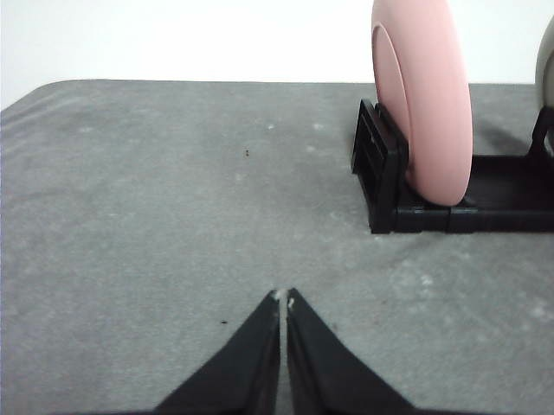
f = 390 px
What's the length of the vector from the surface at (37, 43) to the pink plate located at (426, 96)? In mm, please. 674mm.
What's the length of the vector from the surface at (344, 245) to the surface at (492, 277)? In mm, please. 113mm.
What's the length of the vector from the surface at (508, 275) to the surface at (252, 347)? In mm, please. 279mm.
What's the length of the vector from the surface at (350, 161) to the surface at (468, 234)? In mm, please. 159mm.
